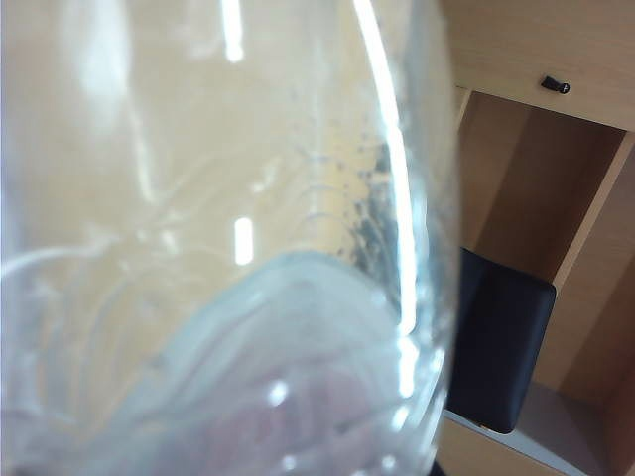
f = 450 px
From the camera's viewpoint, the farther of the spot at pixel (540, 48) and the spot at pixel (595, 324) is the spot at pixel (595, 324).
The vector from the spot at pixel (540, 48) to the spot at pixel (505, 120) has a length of 1 foot.
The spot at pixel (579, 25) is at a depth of 3 feet.
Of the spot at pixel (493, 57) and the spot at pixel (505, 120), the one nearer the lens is the spot at pixel (493, 57).
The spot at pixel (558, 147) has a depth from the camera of 4 feet.
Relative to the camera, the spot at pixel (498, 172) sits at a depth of 5 feet.
